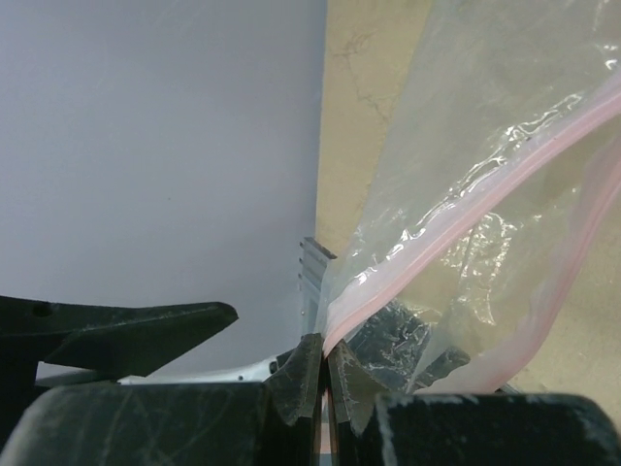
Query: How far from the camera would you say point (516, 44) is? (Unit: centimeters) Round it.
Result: 31 centimeters
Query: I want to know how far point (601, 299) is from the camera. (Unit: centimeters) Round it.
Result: 28 centimeters
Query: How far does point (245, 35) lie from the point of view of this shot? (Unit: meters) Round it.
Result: 0.59 meters
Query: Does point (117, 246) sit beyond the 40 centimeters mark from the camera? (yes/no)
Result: yes
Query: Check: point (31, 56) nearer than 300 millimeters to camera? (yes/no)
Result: no
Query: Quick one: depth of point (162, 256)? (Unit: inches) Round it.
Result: 26 inches
